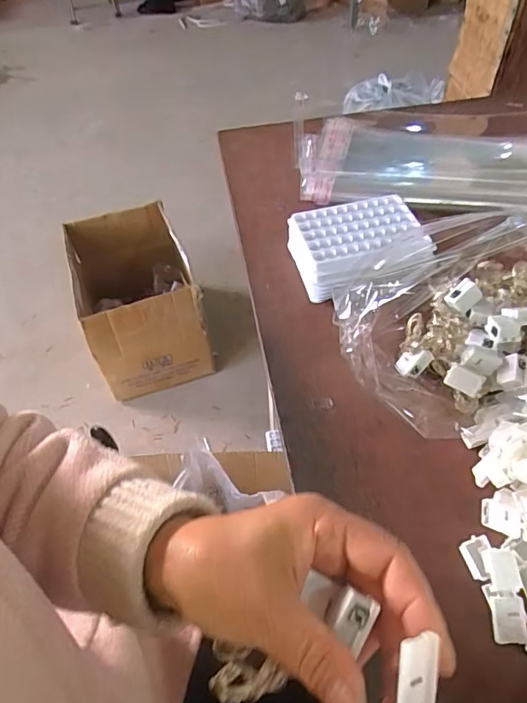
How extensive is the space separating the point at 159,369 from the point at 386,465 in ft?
3.058

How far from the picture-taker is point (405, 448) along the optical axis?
397mm

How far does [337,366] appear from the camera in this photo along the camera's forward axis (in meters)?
0.444

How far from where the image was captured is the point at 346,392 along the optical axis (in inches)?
17.00

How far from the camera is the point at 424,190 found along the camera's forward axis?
56.9 cm

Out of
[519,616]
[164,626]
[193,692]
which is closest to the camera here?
[164,626]

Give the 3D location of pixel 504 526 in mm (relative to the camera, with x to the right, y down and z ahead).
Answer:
(168, 122, 344)

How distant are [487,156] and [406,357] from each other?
1.253 feet

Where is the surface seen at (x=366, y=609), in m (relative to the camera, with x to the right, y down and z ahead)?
(0.044, 0.110, 0.210)

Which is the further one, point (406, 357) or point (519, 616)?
point (406, 357)

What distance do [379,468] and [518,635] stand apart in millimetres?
138

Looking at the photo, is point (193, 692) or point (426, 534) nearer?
point (426, 534)

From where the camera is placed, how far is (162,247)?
1409 millimetres

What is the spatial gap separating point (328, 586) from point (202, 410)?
109.0cm

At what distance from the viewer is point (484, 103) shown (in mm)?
737

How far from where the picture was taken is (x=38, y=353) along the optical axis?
150.2 cm

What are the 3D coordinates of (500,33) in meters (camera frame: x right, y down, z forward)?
(0.566, -0.760, 1.181)

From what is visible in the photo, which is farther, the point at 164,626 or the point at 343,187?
the point at 343,187

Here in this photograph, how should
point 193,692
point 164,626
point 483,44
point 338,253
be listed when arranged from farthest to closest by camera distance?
point 483,44, point 338,253, point 193,692, point 164,626

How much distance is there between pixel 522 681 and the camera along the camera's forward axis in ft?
0.981

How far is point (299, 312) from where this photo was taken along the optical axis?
492 mm

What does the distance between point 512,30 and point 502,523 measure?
4.113ft

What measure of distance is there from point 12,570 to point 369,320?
0.268 m
